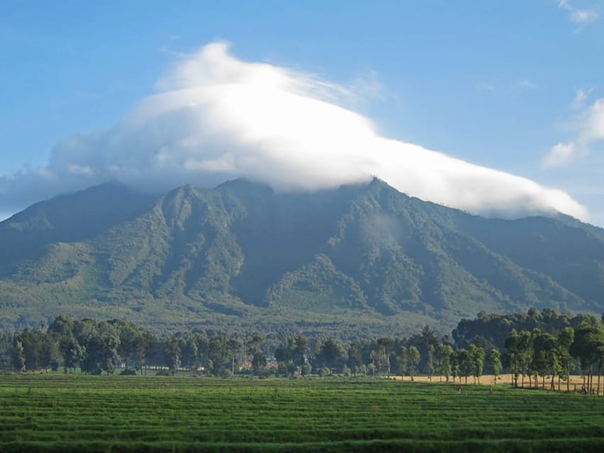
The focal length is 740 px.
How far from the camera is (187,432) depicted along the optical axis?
1601 inches

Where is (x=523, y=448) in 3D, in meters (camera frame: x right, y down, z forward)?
(11.29, 11.33, 37.79)

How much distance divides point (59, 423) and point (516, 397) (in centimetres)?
4753

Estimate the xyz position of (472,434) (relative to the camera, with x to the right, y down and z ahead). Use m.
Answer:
(9.58, 11.70, 41.53)

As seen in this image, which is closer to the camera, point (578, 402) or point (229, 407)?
point (229, 407)

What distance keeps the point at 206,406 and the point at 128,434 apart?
18178mm

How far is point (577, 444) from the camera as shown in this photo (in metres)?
38.6

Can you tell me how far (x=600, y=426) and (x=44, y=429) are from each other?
32.3 meters

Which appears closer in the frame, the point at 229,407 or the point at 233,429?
the point at 233,429

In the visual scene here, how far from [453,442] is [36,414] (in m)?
28.2

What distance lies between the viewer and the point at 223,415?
50.5 m

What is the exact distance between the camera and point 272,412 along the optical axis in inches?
2111

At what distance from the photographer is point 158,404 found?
58.8 meters

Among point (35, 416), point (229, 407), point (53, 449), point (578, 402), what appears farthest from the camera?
point (578, 402)

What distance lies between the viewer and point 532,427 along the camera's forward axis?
43.5m

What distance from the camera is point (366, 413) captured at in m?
53.0

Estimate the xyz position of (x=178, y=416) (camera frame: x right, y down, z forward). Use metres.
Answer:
(-8.33, 12.79, 49.75)

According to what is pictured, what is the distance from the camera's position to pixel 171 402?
2422 inches

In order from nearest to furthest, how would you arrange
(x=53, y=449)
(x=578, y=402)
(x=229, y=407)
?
1. (x=53, y=449)
2. (x=229, y=407)
3. (x=578, y=402)

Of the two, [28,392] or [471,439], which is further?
[28,392]

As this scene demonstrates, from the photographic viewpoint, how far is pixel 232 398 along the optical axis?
217ft

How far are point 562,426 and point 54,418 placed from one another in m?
31.4

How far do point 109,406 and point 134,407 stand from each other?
7.93ft
